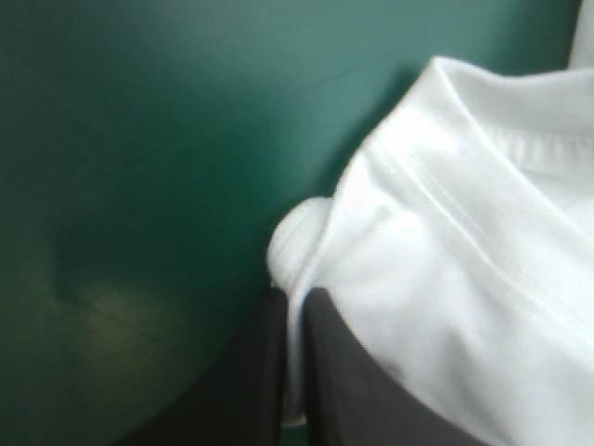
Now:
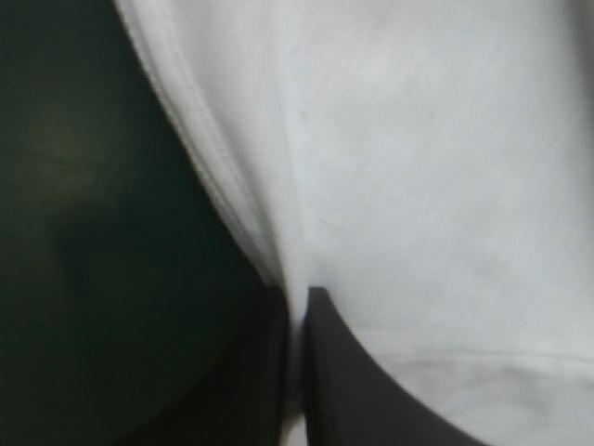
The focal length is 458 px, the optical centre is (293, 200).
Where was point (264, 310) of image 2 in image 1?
on the gripper
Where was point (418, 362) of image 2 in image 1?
out of view
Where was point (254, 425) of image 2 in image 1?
on the gripper
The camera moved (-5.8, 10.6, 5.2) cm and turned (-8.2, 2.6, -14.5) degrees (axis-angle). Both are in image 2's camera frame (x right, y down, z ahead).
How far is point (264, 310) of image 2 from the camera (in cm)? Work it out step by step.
Same point in image 1: it moves with the camera, so can't triangulate
Depth: about 10.1 cm
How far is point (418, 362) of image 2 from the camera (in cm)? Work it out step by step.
Same point in image 1: out of view, so can't triangulate
Depth: about 12.0 cm
